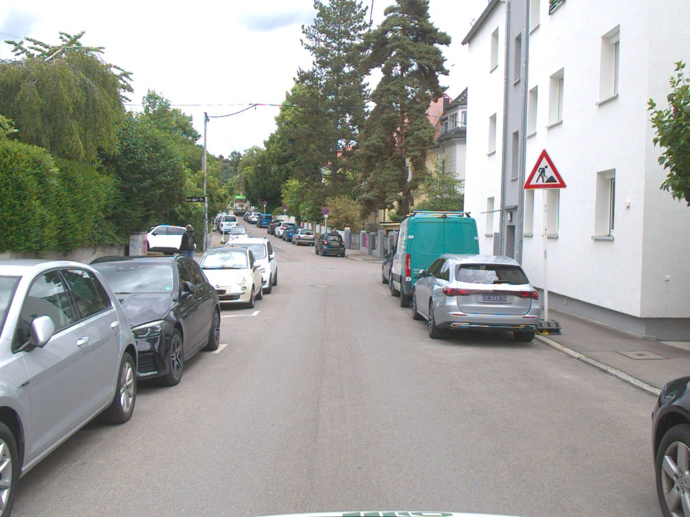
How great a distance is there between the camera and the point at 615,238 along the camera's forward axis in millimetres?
13751

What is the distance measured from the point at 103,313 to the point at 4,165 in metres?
11.0

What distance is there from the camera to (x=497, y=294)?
1171 cm

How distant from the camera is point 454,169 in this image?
48058 millimetres

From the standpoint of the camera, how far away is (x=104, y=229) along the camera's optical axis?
69.6 ft

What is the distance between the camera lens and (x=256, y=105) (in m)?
36.5

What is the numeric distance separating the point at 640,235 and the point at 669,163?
10.6 feet

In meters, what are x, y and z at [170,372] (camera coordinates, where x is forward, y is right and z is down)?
(7.81, -1.93, 1.20)

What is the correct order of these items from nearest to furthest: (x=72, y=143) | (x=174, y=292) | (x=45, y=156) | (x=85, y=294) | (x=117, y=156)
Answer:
1. (x=85, y=294)
2. (x=174, y=292)
3. (x=45, y=156)
4. (x=72, y=143)
5. (x=117, y=156)

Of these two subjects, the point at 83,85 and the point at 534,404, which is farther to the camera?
the point at 83,85

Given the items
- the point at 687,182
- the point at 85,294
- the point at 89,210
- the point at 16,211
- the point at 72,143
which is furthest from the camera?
the point at 89,210

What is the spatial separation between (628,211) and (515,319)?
347cm

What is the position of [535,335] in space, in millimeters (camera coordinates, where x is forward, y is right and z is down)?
(12404, 3417, 1318)

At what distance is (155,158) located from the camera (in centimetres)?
2275

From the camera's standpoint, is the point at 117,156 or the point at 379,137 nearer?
the point at 117,156

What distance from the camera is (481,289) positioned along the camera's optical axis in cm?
1158

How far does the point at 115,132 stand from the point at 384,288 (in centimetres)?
1030

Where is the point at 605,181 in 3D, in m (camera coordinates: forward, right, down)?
(14.65, 5.53, -1.56)

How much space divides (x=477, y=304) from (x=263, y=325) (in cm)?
464

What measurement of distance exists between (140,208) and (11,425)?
2050 cm

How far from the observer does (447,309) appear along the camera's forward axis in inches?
466

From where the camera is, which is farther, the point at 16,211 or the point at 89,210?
the point at 89,210

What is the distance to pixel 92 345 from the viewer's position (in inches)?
211
